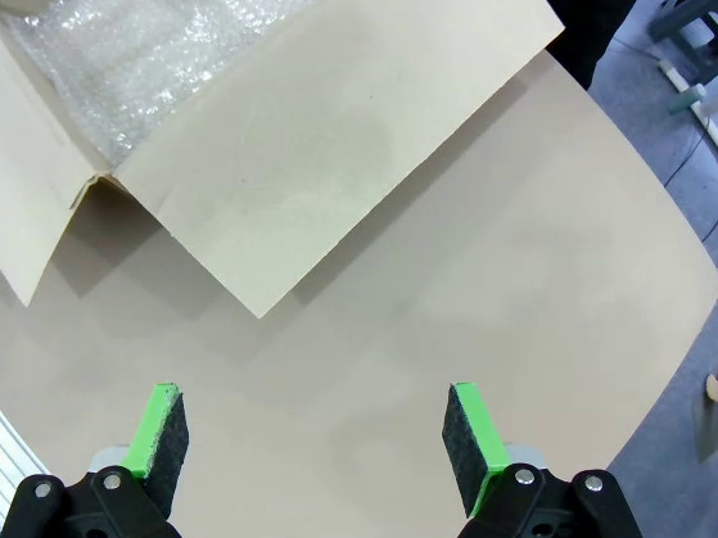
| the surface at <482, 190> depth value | 37.5 centimeters |
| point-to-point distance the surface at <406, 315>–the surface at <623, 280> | 21.3 centimeters |
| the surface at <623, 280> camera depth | 38.6 centimeters |
